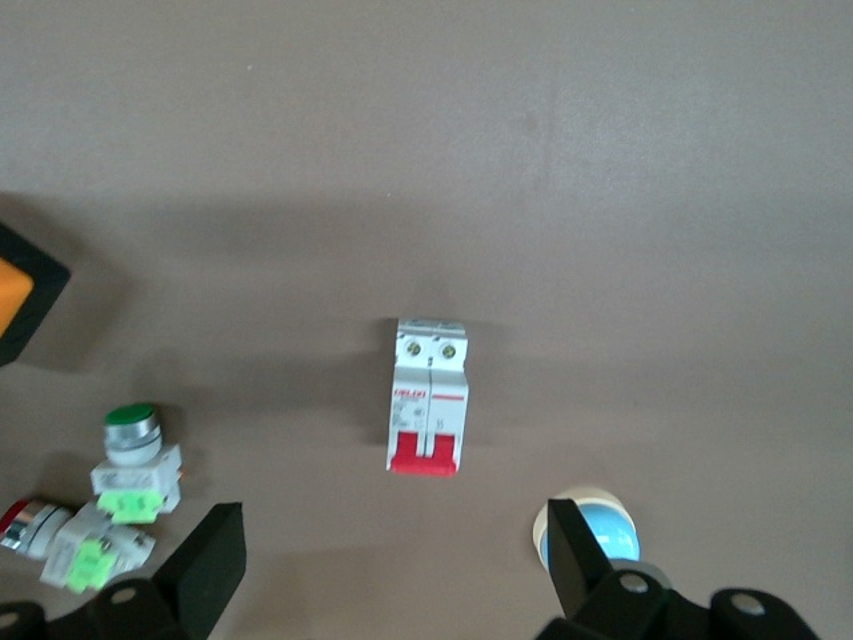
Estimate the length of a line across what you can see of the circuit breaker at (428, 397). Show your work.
True span ≈ 3.7 cm
Edge pixels: (390, 395), (469, 401)
Span in the image = √((469 - 390)² + (401 - 395)²) = 79 px
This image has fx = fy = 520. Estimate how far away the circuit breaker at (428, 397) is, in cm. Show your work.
Depth = focal length × true span / span in the image = 520 × 3.7 / 79 = 24.4 cm
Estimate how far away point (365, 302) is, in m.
0.297
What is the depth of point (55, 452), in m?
0.316
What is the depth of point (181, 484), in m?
0.324
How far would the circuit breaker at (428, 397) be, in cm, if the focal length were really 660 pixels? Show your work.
Depth = focal length × true span / span in the image = 660 × 3.7 / 79 = 30.9 cm
